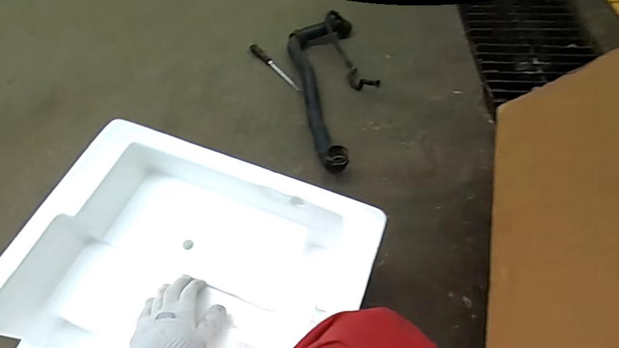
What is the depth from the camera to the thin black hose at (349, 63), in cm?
116.8
